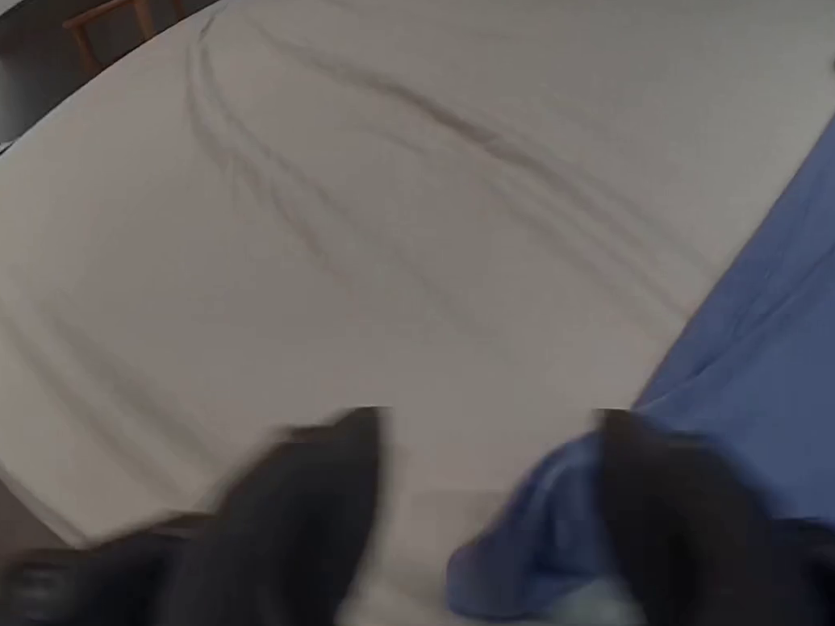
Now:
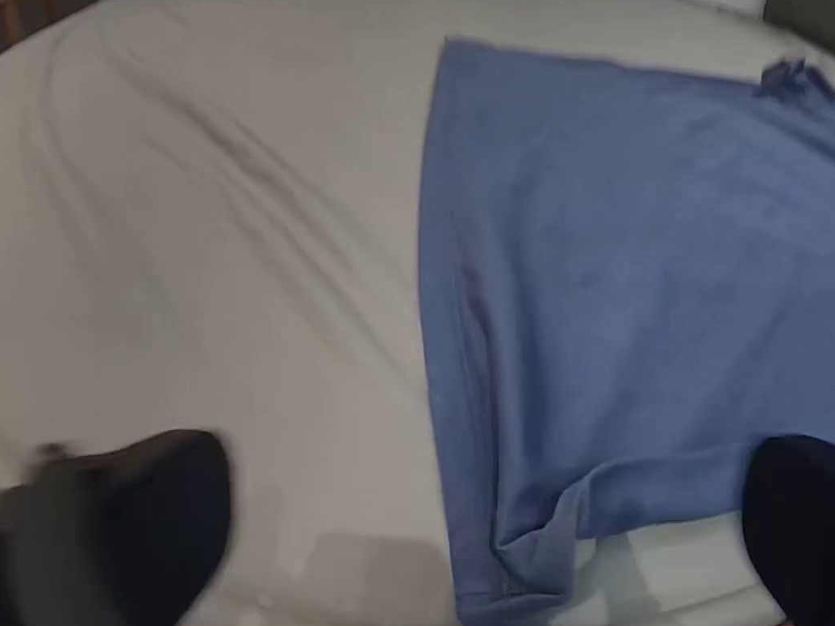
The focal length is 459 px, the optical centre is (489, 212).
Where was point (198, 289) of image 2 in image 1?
[490, 285]
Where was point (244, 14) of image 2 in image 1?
out of view
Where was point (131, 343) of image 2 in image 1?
[421, 349]
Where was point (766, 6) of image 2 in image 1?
out of view
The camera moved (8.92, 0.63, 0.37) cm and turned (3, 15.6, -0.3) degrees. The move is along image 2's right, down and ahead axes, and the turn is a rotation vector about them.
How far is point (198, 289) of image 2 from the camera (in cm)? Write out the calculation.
In image 1: (490, 285)
Lens distortion: too large to triangulate
Depth ~ 19.9 cm
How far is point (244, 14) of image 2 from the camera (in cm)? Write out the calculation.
In image 1: out of view, so can't triangulate
Depth ~ 62.2 cm
